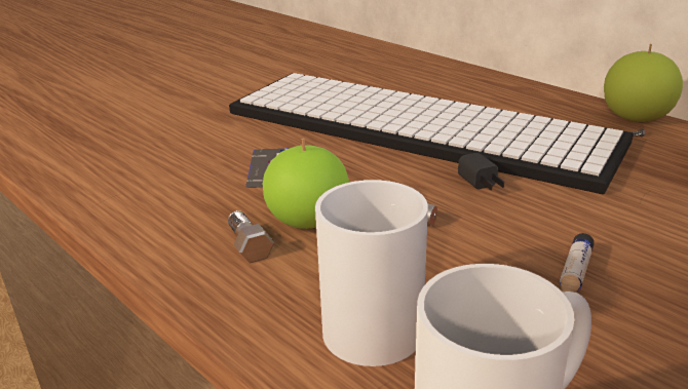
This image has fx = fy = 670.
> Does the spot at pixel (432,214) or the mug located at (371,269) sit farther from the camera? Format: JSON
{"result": "spot at pixel (432,214)"}
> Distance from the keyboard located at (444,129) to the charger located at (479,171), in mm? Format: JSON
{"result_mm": 106}
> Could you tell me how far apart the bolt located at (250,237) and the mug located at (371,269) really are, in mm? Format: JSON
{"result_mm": 157}
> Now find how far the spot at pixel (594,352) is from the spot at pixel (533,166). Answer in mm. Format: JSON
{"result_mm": 245}
